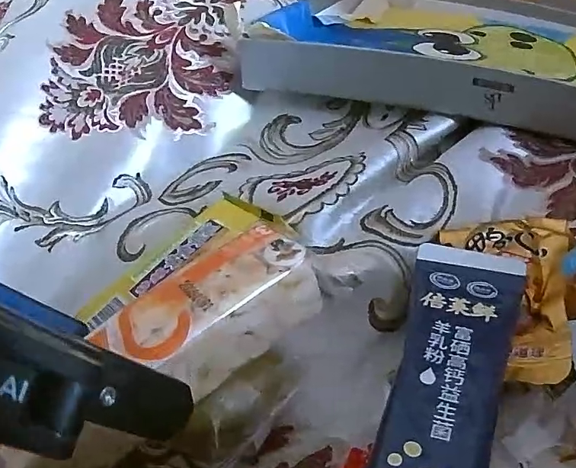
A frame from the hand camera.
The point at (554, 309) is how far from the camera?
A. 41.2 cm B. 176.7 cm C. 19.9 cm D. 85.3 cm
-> C
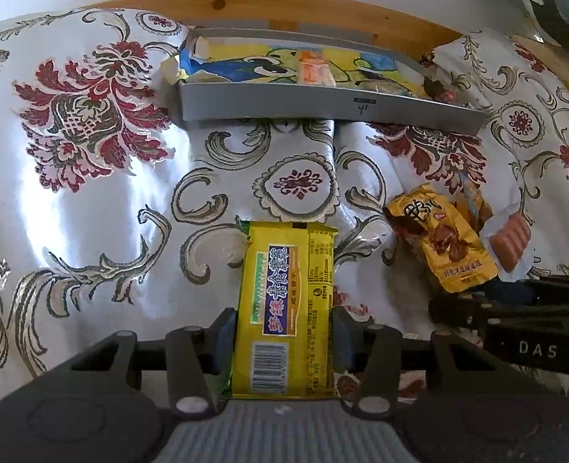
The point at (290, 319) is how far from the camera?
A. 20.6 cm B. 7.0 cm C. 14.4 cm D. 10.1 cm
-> C
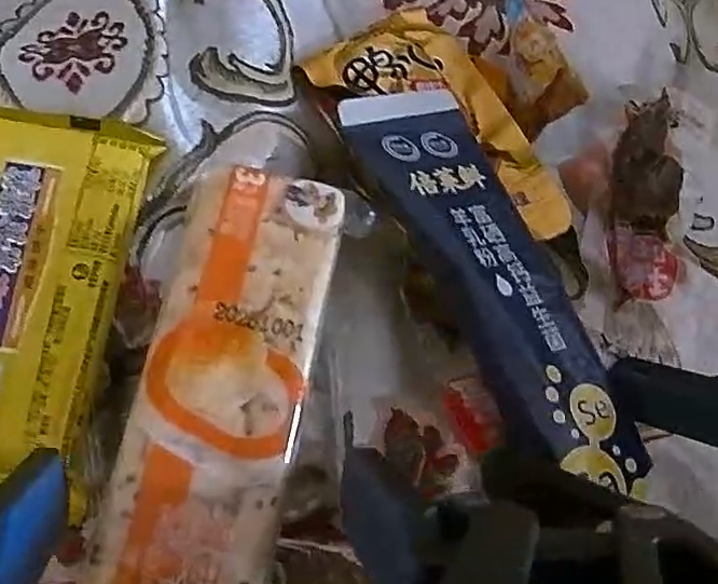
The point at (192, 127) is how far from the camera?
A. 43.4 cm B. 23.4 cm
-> B
